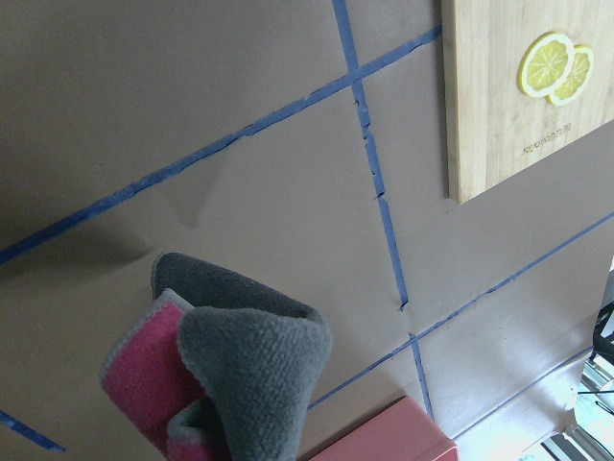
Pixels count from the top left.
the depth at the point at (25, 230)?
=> about 31.0 cm
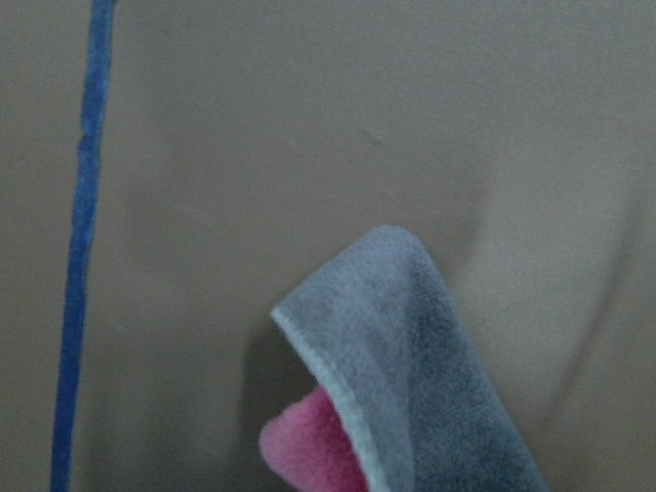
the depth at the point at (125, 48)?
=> about 17.5 cm
